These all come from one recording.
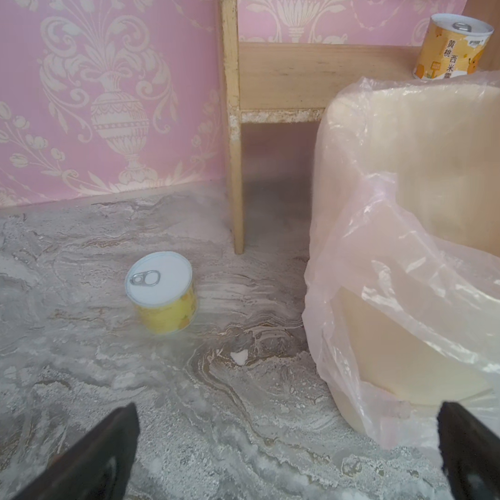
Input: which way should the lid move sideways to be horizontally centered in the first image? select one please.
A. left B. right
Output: B
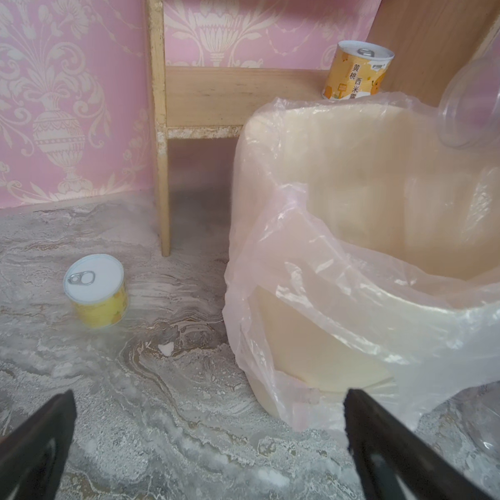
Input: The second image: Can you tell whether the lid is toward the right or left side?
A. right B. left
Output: B
